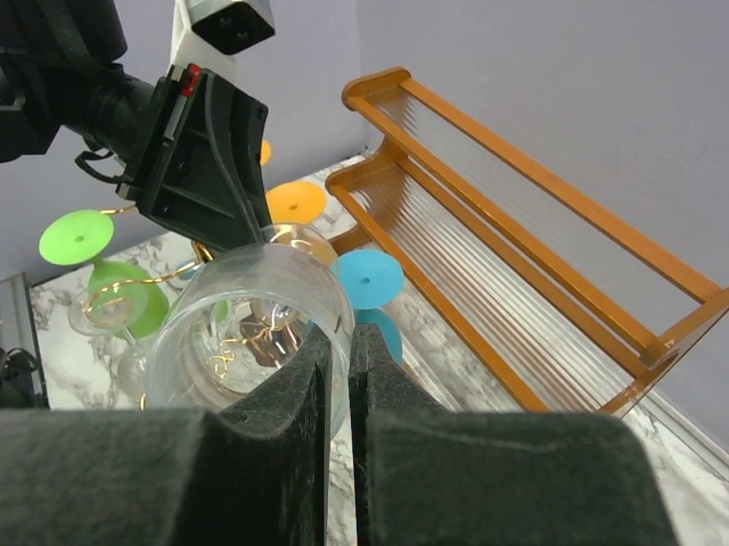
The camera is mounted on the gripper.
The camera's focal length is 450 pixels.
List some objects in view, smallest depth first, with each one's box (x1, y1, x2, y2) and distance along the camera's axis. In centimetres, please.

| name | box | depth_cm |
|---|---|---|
| clear wine glass | [68, 282, 149, 404] | 42.3 |
| wooden rack | [327, 68, 729, 414] | 77.0 |

